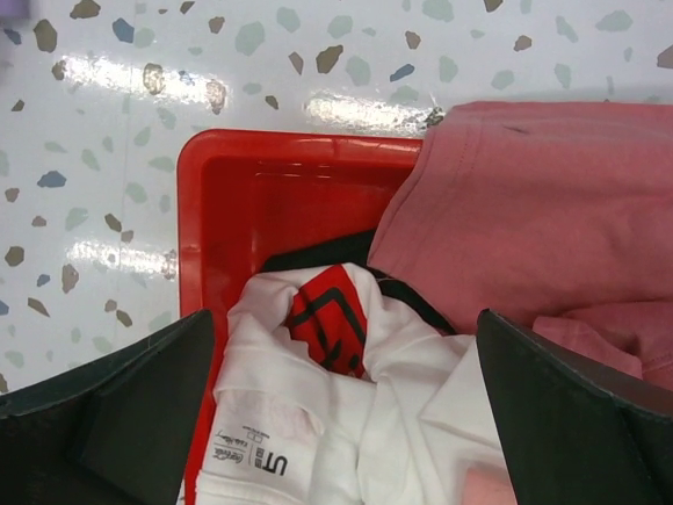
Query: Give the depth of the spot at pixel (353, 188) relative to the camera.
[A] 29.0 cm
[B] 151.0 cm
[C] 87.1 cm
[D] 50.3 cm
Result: [A]
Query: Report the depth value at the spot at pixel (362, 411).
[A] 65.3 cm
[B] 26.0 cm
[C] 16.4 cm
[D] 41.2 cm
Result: [B]
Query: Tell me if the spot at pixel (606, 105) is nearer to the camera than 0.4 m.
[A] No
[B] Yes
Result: [B]
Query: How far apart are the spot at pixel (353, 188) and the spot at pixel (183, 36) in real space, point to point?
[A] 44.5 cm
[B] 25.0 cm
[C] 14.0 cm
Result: [C]
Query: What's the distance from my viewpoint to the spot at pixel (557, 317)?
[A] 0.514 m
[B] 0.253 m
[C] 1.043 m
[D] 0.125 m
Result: [B]
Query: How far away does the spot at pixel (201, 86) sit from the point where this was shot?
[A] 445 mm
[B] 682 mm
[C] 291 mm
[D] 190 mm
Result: [C]
